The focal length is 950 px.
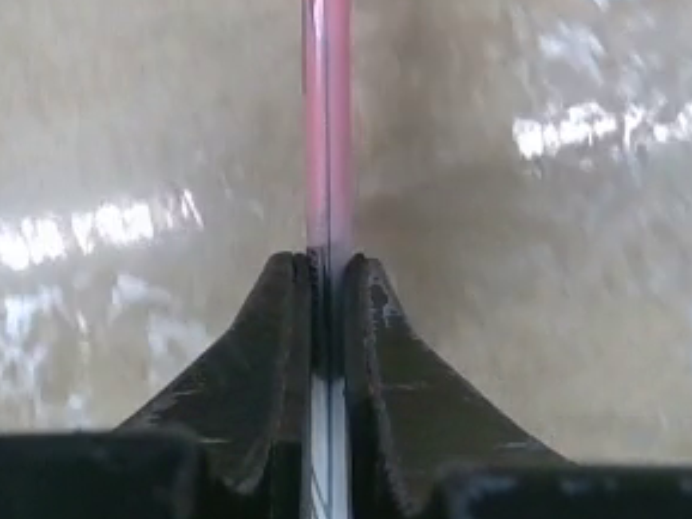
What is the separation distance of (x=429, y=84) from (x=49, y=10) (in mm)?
64

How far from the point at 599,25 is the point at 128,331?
0.328ft

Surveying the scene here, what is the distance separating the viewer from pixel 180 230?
16.8 centimetres

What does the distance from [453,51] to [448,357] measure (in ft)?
0.19

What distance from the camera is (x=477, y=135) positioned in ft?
0.52

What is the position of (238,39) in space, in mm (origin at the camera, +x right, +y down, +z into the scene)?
(-18, -36, 153)

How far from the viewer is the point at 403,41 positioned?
0.497 ft

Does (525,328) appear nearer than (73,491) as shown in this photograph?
No

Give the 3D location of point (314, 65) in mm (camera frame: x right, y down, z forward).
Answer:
(-4, -27, 130)

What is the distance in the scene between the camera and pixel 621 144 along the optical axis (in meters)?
0.16

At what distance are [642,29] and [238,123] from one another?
6.8 cm

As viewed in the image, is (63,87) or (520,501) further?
(63,87)

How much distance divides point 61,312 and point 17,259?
0.50 inches

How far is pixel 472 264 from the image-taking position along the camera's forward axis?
16.7 centimetres

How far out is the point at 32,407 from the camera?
18.6 centimetres

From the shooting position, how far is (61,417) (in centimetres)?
18.6

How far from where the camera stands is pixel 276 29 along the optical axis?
152 millimetres

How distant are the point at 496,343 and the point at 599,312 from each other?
0.063ft

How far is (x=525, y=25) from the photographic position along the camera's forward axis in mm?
149

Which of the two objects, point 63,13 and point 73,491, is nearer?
point 73,491

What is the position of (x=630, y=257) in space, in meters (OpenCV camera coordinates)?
(0.049, -0.001, 0.165)
